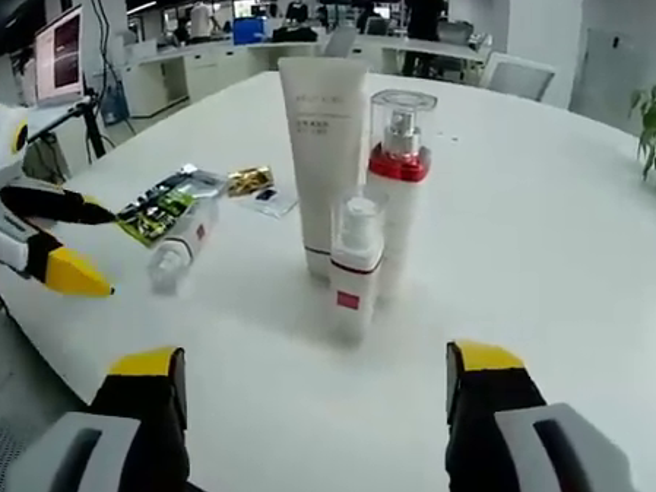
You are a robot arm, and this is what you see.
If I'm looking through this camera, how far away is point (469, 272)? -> 0.287 m
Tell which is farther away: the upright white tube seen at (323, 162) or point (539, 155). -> point (539, 155)
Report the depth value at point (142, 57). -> 2.644 m
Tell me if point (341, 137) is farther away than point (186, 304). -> nope
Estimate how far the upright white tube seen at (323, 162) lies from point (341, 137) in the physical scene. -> 0.023 m
